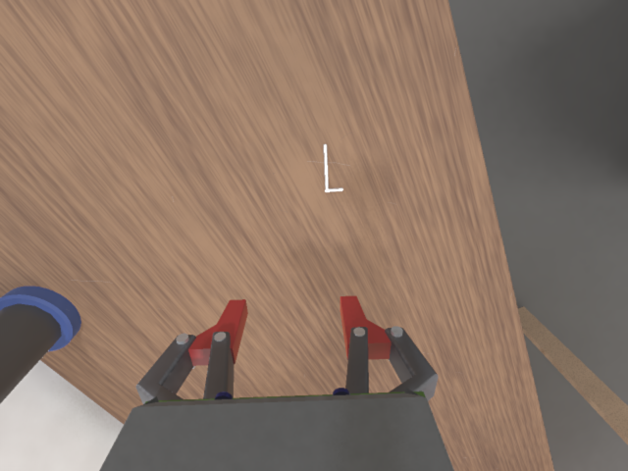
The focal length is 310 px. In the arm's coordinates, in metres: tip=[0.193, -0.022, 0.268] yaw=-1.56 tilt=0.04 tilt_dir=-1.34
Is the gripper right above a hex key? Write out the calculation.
Hex key: at (326, 173)
Where the gripper would land: (293, 184)
Offset right in the picture ≈ 0.035 m
Offset up in the picture ≈ 0.013 m
Picture right, in the arm's axes = (cos(yaw), sin(yaw)) = (cos(-1.56), sin(-1.56)) = (0.011, -1.000)
Picture up, in the arm's axes = (-sin(yaw), cos(yaw)) = (1.000, 0.011)
Move = offset right * picture right + offset up * picture up = 0.035 * (0.011, -1.000) + 0.013 * (1.000, 0.011) = (0.013, -0.035) m
New position = tip + move = (0.193, -0.022) + (0.013, -0.035) = (0.206, -0.057) m
Distance to move = sqrt(0.013^2 + (-0.035)^2) = 0.037 m
Lined up (within 0.02 m)? 0.037 >= 0.02, so no
